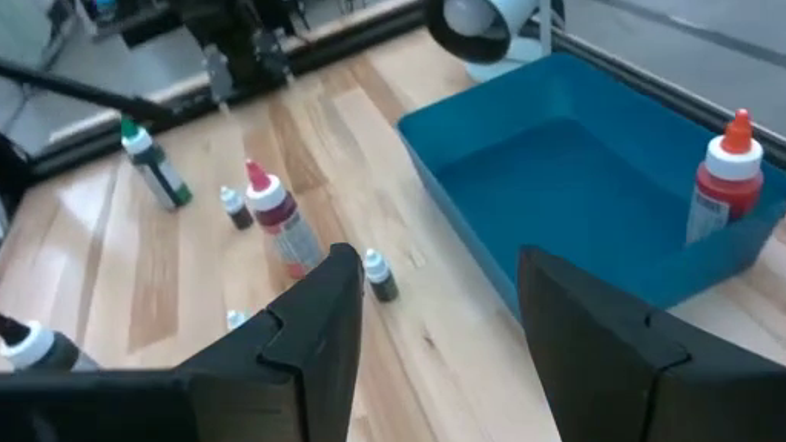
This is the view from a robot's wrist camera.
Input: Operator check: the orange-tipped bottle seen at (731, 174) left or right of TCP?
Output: right
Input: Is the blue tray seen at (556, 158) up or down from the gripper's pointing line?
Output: down
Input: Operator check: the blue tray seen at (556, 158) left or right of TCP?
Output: right
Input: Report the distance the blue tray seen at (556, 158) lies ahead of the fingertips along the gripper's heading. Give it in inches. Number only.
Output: 14.1
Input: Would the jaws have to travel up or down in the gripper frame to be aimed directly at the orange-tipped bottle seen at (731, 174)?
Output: down
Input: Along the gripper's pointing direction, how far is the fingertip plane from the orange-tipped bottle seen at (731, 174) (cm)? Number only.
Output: 18.3
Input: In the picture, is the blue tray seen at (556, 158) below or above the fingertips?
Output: above
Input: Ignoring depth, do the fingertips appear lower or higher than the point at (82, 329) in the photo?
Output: higher
